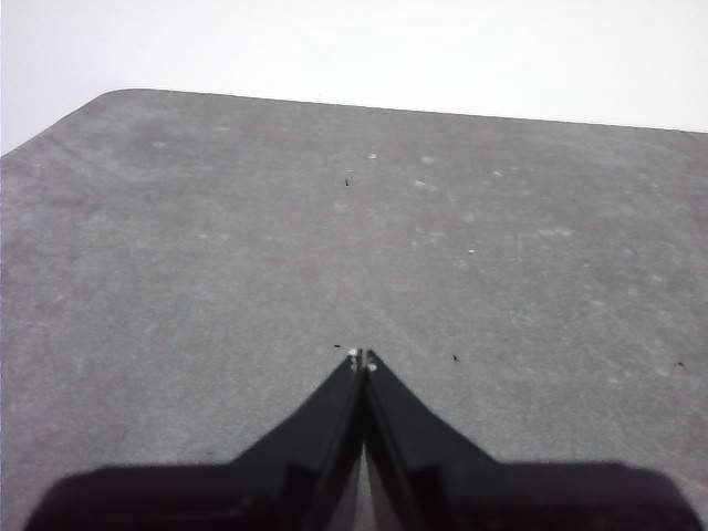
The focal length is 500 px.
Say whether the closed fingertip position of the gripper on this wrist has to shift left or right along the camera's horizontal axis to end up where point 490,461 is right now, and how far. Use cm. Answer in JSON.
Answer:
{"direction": "right", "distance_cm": 2.0}

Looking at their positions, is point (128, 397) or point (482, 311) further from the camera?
point (482, 311)

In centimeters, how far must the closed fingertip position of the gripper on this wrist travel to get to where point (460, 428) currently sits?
15.3

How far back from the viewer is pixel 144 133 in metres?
0.584

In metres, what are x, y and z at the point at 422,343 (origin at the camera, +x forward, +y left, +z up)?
(0.317, -0.038, -0.049)

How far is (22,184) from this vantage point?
45.8cm

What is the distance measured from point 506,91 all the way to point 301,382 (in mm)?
602

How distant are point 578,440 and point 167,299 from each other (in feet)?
0.857

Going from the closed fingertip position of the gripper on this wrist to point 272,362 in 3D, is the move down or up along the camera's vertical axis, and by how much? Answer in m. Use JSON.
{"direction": "down", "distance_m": 0.029}

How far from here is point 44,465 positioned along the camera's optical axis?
0.228 meters

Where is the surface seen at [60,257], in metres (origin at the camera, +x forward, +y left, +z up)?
(0.365, 0.218, 0.006)

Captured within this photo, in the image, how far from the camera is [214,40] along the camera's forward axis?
0.693 m

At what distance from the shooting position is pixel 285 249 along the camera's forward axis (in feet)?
1.305

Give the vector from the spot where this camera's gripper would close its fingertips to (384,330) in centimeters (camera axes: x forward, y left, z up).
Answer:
(19.3, -1.5, -1.5)

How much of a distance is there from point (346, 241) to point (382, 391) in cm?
31.4

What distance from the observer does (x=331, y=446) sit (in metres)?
0.085

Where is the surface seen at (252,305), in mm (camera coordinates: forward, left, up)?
(335, 73, -27)

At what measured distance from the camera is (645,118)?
0.754 meters

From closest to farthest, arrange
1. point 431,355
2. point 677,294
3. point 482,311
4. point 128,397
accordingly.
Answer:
point 128,397 → point 431,355 → point 482,311 → point 677,294

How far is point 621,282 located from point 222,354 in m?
0.306

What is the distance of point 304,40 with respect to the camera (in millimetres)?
693

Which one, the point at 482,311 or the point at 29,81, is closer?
the point at 482,311

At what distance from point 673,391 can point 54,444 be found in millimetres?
336

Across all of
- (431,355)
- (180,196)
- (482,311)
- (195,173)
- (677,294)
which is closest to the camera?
(431,355)

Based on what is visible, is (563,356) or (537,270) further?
(537,270)

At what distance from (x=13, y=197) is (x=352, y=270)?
306 millimetres

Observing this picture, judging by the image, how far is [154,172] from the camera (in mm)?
498
